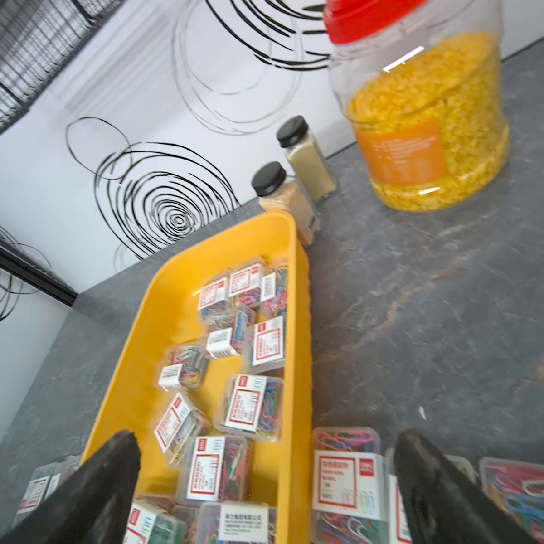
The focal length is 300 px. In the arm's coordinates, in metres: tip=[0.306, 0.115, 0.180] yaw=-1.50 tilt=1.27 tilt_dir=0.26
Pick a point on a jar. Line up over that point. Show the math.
Jar: pixel (416, 85)
Spot straight below the gripper: (397, 512)
Offset right in the image ≈ 0.112 m
Offset up in the image ≈ 0.244 m
Image right, in the arm's axes = (cos(yaw), sin(yaw)) = (cos(-1.50), sin(-1.50)) = (0.071, -0.997)
Image up, in the arm's axes = (-sin(yaw), cos(yaw)) = (0.997, 0.071)
Move = offset right * image right + offset up * image up = 0.112 * (0.071, -0.997) + 0.244 * (0.997, 0.071) = (0.251, -0.094) m
Target = tip + move = (0.306, 0.115) + (0.251, -0.094) = (0.557, 0.021) m
Length of the move = sqrt(0.251^2 + (-0.094)^2) = 0.268 m
Lined up before moving (within 0.02 m)? 0.268 >= 0.02, so no
